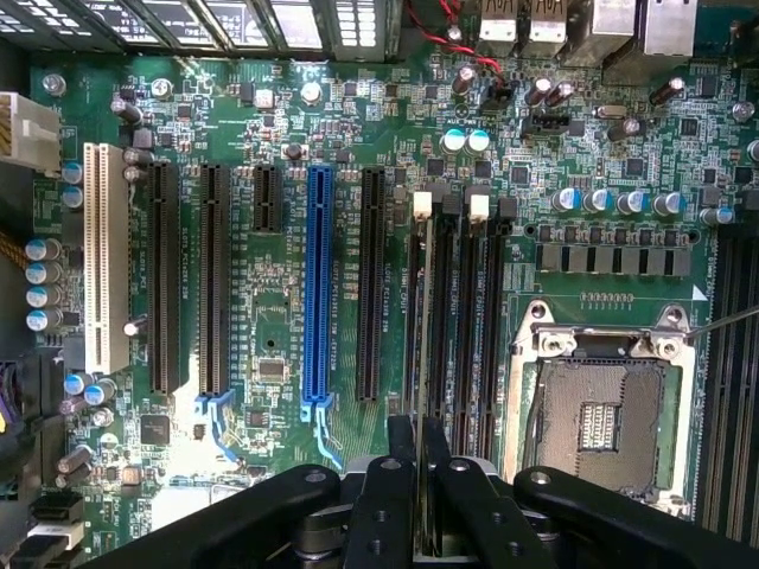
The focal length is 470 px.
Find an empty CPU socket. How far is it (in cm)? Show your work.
Location: (599, 409)
Endpoints: (508, 389), (690, 406)
Apparent span = √((690 - 508)² + (406 - 389)²) = 183 px
True span ≈ 7.6 cm
Distance = focal length × true span / apparent span = 470 × 7.6 / 183 = 19.5 cm
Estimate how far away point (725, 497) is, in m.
0.19
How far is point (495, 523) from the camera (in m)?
0.08
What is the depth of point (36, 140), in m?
0.17
